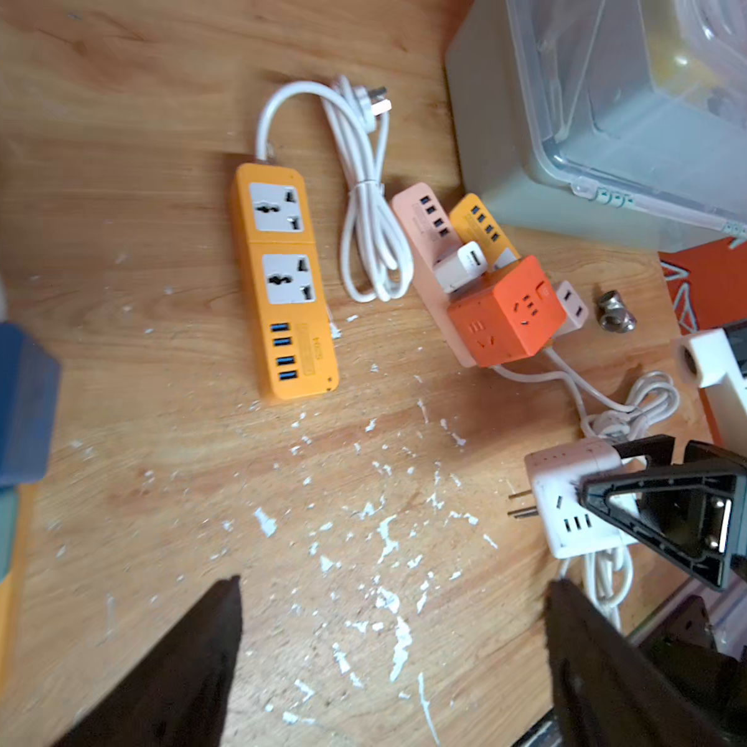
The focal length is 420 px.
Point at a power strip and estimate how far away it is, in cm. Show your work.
Location: (271, 219)
Edges: (262, 164), (302, 396)
Size in pixels = sqrt((302 - 262)**2 + (396 - 164)**2) = 235 px
True size ~ 15.8 cm
Depth = focal length * true size / size in pixels = 420 * 15.8 / 235 = 28.2 cm
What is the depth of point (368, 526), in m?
0.321
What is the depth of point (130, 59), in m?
0.296
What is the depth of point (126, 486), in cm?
25.0
